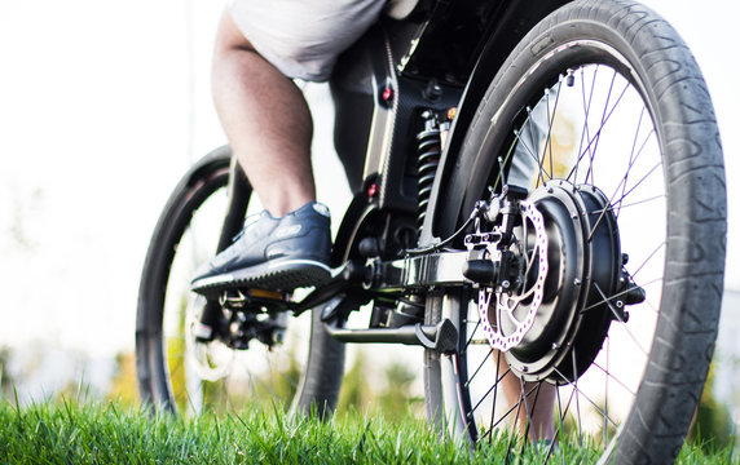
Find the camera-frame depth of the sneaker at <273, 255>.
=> 1.98 m
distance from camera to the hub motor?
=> 1.54 m
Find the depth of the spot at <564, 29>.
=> 1.59 m
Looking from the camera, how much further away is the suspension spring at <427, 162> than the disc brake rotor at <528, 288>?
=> 0.33 m
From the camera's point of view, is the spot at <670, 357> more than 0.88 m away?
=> yes
